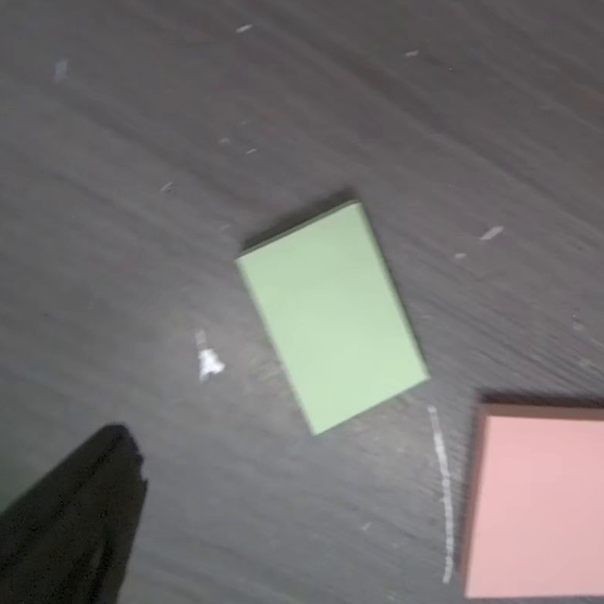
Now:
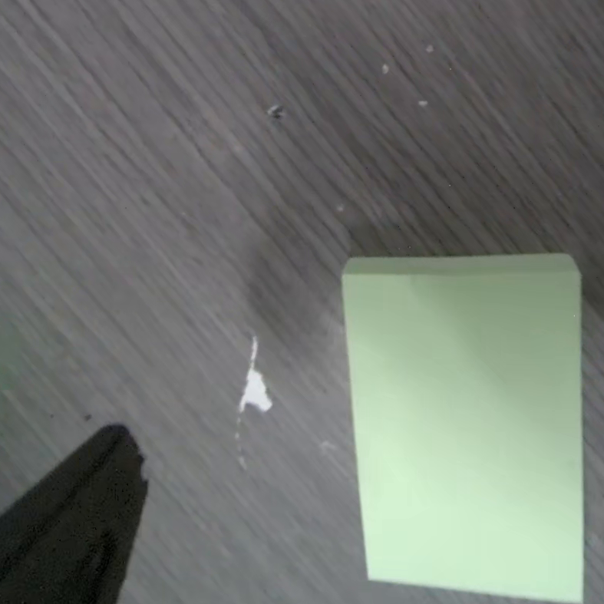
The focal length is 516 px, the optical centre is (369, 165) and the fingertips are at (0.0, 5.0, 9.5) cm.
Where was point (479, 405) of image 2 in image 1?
[337, 297]
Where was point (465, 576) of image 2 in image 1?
[363, 397]
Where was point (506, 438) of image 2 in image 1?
[355, 307]
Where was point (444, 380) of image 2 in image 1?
[314, 292]
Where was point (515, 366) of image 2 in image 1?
[345, 265]
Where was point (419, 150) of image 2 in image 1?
[258, 176]
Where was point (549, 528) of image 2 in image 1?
[391, 342]
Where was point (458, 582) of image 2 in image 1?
[361, 403]
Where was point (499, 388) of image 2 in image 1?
[342, 281]
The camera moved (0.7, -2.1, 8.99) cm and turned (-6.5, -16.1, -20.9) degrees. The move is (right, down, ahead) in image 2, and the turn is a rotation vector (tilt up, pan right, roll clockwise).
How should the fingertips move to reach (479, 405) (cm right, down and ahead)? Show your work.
Match in image 1: (337, 297)
Lens distortion: small
With the camera's turn undone = (337, 297) rotated by (6.5, 16.1, 20.9) degrees = (445, 244)
Shift in y = 244 - 405 = -161 px
Pixels from centre = 244 - 165 = 79 px
Depth = (focal length * move down - pixels from centre * move ahead) / shift = (516 * (-2.1) - 79 * 8.99) / (-161) = (-1083.6 - 710.21) / (-161) = -1793.81 / (-161) = 11.1 cm
Right of the camera ~ 2.4 cm
Down from the camera ~ 4.9 cm
Offset = (right, down, depth) - fingertips = (2.4, 4.9, 11.1) - (0.0, 5.0, 9.5) = (2.4, -0.1, 1.6) cm
Would the fingertips close on that exact spot? maybe
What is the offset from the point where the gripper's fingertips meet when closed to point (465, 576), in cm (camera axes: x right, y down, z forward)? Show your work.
Match in image 1: (363, 397)
Lens distortion: small
With the camera's turn undone = (363, 397) rotated by (6.5, 16.1, 20.9) degrees = (434, 343)
Shift in y = 343 - 576 = -233 px
Pixels from centre = 343 - 165 = 178 px
Depth = (focal length * move down - pixels from centre * move ahead) / shift = (516 * (-2.1) - 178 * 8.99) / (-233) = (-1083.6 - 1600.22) / (-233) = -2683.82 / (-233) = 11.5 cm
Right of the camera ~ 2.1 cm
Down from the camera ~ 8.6 cm
Offset = (right, down, depth) - fingertips = (2.1, 8.6, 11.5) - (0.0, 5.0, 9.5) = (2.1, 3.6, 2.0) cm
Would the fingertips close on that exact spot? no
